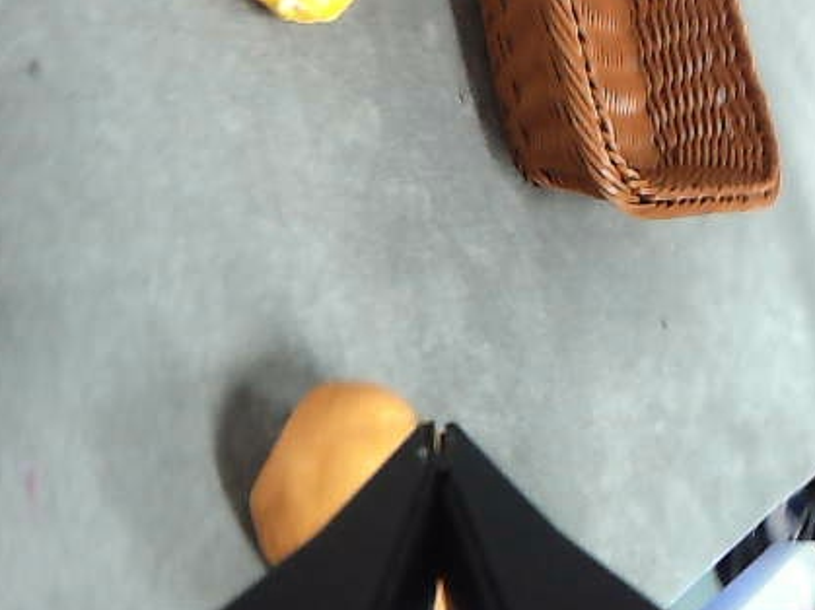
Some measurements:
[request] Give the straight-line distance between the wicker basket at column 627, row 84 and the tool tip. [cm] Tell me briefly.
[reply] My estimate: 38.9 cm.
